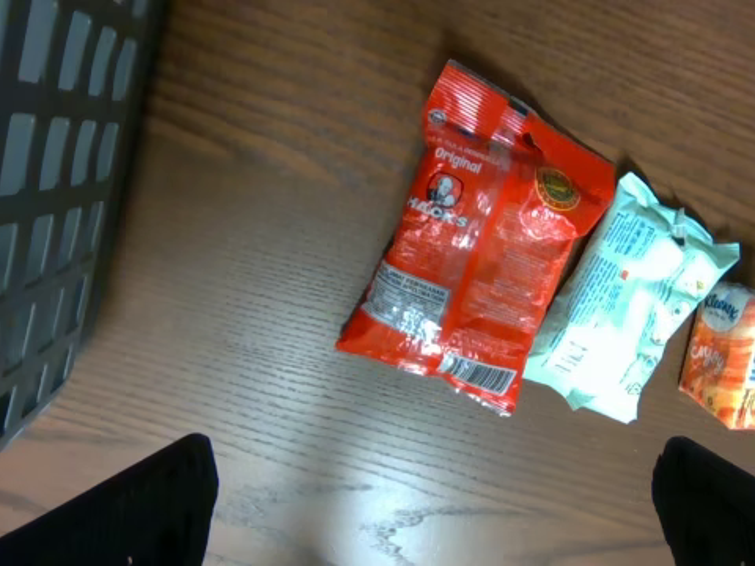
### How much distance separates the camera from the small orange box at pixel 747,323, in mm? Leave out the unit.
271

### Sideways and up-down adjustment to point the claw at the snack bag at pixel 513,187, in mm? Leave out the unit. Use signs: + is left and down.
(-42, -2)

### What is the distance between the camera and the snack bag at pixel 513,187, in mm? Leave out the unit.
258

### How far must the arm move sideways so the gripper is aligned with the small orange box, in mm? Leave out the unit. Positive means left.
-170

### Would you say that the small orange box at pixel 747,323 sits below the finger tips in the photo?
no

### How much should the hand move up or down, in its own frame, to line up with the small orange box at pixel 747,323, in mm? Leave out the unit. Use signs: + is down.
66

